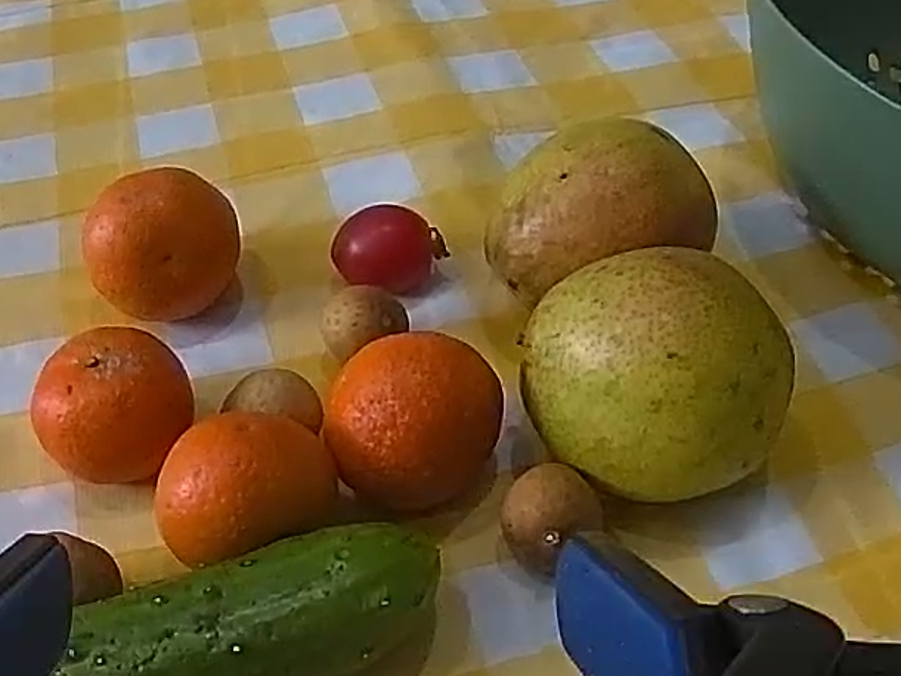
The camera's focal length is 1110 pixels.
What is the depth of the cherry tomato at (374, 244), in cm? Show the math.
Physical span ≈ 3.4 cm
Edges: (334, 236), (442, 259)
Apparent span = sqrt((442 - 334)^2 + (259 - 236)^2) = 110 px
Depth = focal length * physical span / apparent span = 1110 * 3.4 / 110 = 34.3 cm
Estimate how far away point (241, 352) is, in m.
0.333
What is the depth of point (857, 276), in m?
0.332
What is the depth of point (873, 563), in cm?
25.7
